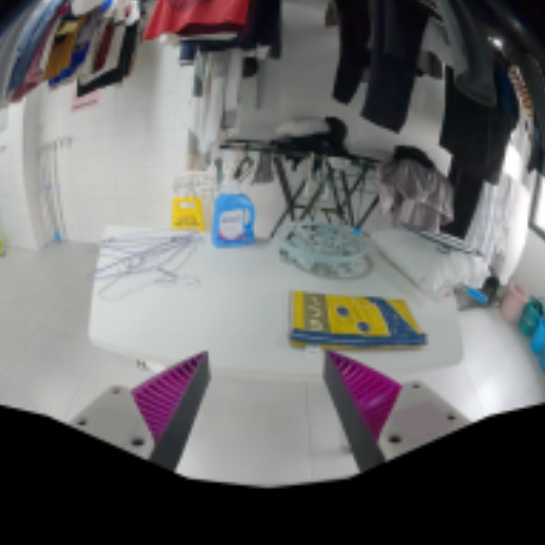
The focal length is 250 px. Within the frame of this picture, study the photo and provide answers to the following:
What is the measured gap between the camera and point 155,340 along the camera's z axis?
47.1 cm

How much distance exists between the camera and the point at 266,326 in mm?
556

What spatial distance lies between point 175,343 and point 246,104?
1.680 metres

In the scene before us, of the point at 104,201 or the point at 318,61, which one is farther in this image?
the point at 104,201

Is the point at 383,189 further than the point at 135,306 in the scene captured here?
Yes

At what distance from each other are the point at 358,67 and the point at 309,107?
665 mm

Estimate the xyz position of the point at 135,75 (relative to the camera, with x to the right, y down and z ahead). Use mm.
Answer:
(-1090, -1552, 1257)

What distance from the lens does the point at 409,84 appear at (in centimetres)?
44.2

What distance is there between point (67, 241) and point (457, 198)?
3774 millimetres

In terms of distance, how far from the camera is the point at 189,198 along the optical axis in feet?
5.694

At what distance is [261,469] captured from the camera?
0.847 meters

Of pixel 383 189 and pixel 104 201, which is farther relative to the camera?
pixel 104 201

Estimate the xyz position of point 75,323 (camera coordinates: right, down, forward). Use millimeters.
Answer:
(-1344, 372, 1278)

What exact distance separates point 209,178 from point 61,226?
2.162 metres

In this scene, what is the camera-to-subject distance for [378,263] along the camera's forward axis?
2.892 ft

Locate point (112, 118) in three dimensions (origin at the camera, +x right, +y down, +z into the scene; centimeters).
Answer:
(-134.3, -127.8, 145.5)

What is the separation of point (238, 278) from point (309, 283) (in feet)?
0.678

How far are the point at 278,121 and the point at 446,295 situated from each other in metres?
1.564

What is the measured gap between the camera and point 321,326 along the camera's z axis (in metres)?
0.554

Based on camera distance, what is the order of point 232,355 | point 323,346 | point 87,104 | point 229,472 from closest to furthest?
point 232,355 → point 323,346 → point 229,472 → point 87,104

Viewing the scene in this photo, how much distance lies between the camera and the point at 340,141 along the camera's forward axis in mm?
1387

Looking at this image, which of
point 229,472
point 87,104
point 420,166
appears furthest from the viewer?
point 87,104

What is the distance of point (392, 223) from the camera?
138.7 cm
